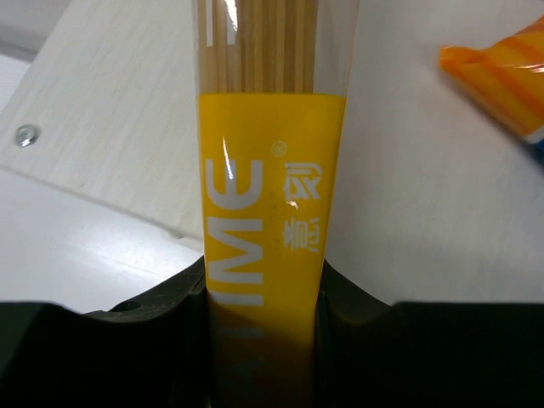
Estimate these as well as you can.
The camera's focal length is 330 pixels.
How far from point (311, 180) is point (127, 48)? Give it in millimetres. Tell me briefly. roughly 155 mm
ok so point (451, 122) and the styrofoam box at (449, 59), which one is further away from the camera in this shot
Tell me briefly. I can't find the styrofoam box in this picture.
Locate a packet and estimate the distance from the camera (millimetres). (265, 170), 80 mm
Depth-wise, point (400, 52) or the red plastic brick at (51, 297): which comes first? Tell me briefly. I can't spot any red plastic brick.
